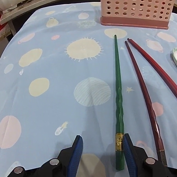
1. Is the green chopstick near (118, 94) further away from the camera than the spot at (143, 67)? (yes/no)
No.
2. Compute the depth of the spot at (81, 159) in camera coordinates. (in inches)
Approx. 5 inches.
3. how far away is the spot at (119, 135) from the camera in this shot
(in inches)
Approx. 5 inches.
4. Looking at this photo, what's the depth of the spot at (84, 7)? (in inches)
Approx. 14 inches.
5. Could you work out the distance between the spot at (84, 7) and the green chopstick near (118, 94)? (in inches)
Approx. 13 inches.
